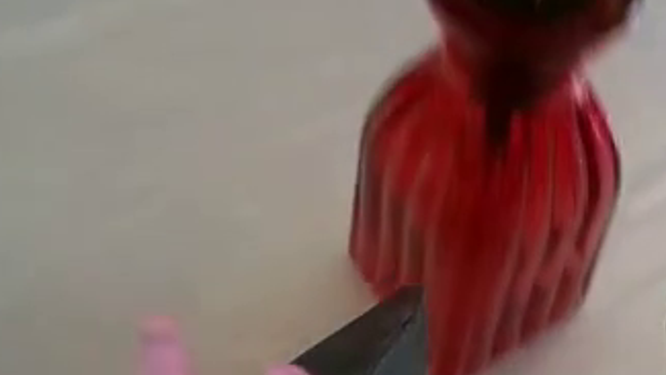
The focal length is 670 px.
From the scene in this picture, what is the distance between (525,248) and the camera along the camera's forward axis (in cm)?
13.7

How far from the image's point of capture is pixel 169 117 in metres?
0.236

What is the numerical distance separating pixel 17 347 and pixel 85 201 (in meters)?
0.046

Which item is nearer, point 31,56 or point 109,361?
point 109,361

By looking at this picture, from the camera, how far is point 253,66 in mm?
247

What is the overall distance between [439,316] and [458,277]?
0.048 feet

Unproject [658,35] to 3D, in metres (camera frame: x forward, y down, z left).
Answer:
(0.243, -0.060, -0.127)

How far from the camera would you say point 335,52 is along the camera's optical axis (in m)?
0.248

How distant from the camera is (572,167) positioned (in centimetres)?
13.1

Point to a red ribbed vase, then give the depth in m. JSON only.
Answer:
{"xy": [492, 224], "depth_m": 0.133}

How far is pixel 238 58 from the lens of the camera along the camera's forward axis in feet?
0.819

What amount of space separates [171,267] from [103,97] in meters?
0.072

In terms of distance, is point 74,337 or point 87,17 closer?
point 74,337

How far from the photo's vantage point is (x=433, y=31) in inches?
9.91

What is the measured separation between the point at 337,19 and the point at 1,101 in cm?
11.6

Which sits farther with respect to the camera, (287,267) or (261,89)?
(261,89)

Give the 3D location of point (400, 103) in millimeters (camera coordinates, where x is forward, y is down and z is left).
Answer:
(140, -18, -15)

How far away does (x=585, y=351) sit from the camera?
178 millimetres
